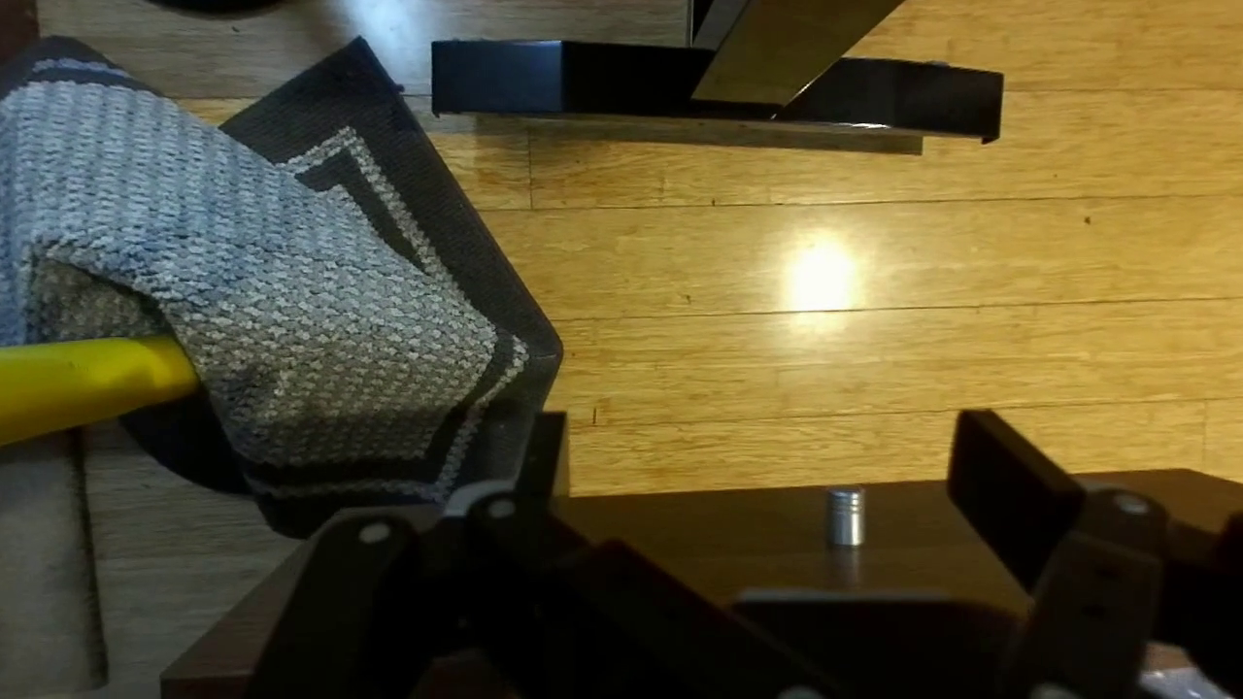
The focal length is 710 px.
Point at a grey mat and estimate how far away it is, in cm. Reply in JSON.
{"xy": [320, 320], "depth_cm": 72.8}
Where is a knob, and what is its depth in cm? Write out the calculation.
Pixel: (847, 516)
Opposite edges: (846, 487), (846, 548)
Apparent size = 548 - 487 = 61 px
Real size ≈ 1.8 cm
Distance from the camera = focal length × real size / apparent size = 710 × 1.8 / 61 = 21.0 cm
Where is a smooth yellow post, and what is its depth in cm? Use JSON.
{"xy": [87, 383], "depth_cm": 54.5}
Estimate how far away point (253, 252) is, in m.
0.703
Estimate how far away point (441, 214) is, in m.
0.869
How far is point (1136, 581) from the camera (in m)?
0.090
